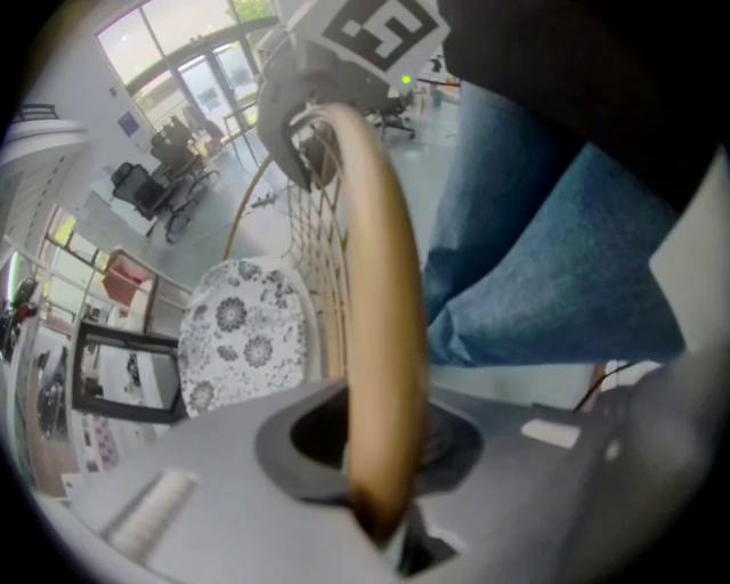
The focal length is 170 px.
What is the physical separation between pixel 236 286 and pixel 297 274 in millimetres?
155

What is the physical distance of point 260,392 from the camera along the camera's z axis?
265 millimetres

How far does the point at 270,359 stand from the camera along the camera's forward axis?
289mm

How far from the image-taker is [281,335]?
29.9 cm

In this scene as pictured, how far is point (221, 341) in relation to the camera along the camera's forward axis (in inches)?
12.61

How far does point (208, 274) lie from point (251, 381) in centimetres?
28.9

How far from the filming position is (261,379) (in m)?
0.28

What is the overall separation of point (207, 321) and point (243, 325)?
128 millimetres

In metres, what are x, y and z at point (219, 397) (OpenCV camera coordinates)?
(-0.315, 0.228, 0.266)

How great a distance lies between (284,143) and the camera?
10.4cm

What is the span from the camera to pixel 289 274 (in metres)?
0.34

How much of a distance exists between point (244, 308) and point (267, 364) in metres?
0.14

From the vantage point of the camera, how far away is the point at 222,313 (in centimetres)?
33.7

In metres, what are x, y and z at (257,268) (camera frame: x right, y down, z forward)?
(-0.236, -0.050, 0.335)

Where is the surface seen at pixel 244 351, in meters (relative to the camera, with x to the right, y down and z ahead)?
(-0.258, 0.129, 0.310)

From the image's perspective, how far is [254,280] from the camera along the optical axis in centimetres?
33.5

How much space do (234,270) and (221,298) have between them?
0.255 feet

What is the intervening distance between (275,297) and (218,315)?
177 mm
